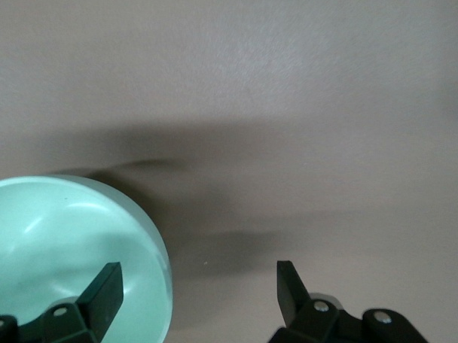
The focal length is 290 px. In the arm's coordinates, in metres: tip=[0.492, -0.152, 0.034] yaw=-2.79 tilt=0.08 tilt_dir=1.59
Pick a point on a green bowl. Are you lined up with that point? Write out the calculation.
Green bowl: pixel (50, 230)
Where the gripper would land: (204, 238)
Gap right in the picture ≈ -0.106 m
Gap up in the picture ≈ 0.008 m
Picture right, in the arm's axes = (cos(yaw), sin(yaw)) = (cos(-2.79), sin(-2.79)) = (-0.939, -0.344)
Picture up, in the arm's axes = (-sin(yaw), cos(yaw)) = (0.344, -0.939)
Move = gap right × picture right + gap up × picture up = -0.106 × (-0.939, -0.344) + 0.008 × (0.344, -0.939) = (0.102, 0.029) m
Target = tip + move = (0.492, -0.152) + (0.102, 0.029) = (0.594, -0.123) m
Length of the move = √(0.102² + 0.029²) = 0.106 m
Lined up (within 0.02 m)? 0.106 ≥ 0.02, so no
